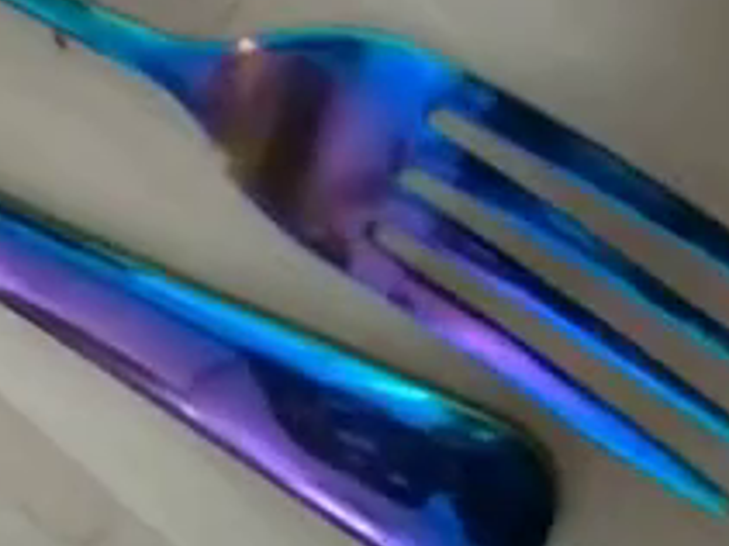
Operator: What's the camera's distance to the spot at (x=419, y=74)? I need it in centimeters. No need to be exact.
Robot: 12 centimeters.
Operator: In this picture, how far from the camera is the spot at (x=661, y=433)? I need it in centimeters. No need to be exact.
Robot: 11 centimeters.
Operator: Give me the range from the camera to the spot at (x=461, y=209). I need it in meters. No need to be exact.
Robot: 0.12 meters.
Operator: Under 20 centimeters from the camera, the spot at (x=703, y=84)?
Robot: Yes.
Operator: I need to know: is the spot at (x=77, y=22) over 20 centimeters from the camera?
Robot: No.
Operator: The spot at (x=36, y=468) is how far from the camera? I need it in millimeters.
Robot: 137 millimeters.
